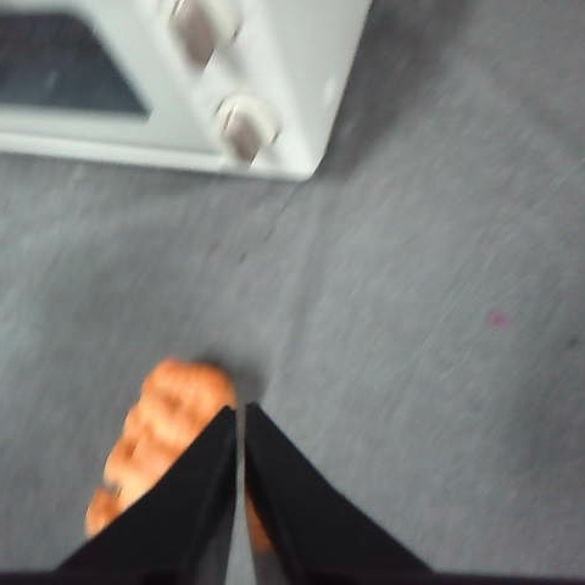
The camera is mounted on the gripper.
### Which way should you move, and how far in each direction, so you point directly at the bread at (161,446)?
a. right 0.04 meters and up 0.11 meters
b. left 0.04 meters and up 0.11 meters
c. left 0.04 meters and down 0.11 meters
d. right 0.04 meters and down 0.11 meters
c

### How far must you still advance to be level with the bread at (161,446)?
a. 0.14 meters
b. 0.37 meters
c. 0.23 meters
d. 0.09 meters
a

